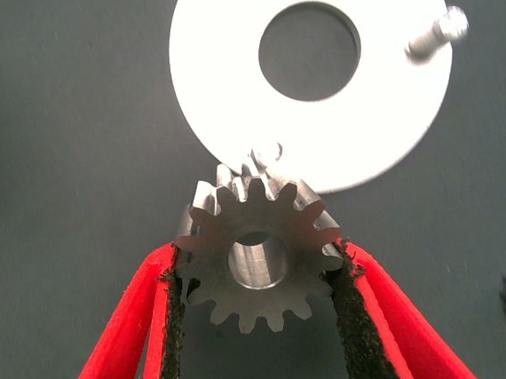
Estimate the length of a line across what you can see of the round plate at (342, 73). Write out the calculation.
Real size ≈ 13.5 cm
Endpoints: (171, 73), (448, 73)
Apparent size = 448 − 171 = 277 px
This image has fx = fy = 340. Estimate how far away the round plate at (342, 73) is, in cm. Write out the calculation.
Depth = focal length × real size / apparent size = 340 × 13.5 / 277 = 16.6 cm
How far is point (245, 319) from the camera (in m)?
0.087
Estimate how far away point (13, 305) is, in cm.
18.8
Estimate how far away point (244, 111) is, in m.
0.170
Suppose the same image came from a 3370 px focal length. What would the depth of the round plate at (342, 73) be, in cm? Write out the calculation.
Depth = focal length × real size / apparent size = 3370 × 13.5 / 277 = 164.2 cm
